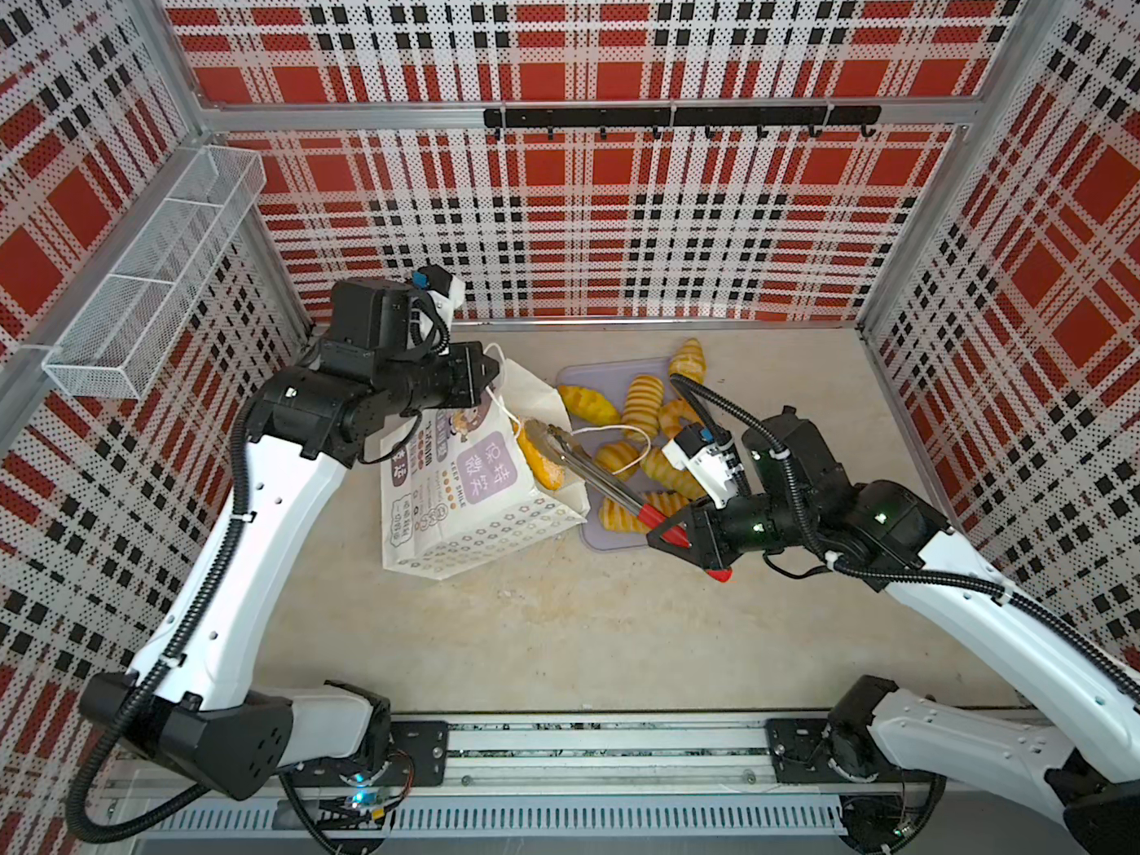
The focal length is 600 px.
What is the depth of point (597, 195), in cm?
106.2
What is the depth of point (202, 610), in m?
0.40
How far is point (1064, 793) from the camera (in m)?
0.45
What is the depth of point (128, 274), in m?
0.72
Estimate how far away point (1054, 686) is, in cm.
42.2
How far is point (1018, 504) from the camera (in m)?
0.87
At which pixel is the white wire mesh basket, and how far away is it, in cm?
(116, 344), 69.3 cm
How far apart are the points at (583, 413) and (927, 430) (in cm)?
62.9
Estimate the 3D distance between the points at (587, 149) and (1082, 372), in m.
0.76
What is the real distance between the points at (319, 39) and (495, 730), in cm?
97.5
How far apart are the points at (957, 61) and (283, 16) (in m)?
0.96
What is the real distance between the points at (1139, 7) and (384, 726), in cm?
119.3
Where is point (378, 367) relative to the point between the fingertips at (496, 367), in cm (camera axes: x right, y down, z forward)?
-8.8, 0.4, -16.1
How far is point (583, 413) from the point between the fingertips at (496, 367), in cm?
39.3
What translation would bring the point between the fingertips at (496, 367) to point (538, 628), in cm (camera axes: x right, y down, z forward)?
4.2, 36.9, 15.7
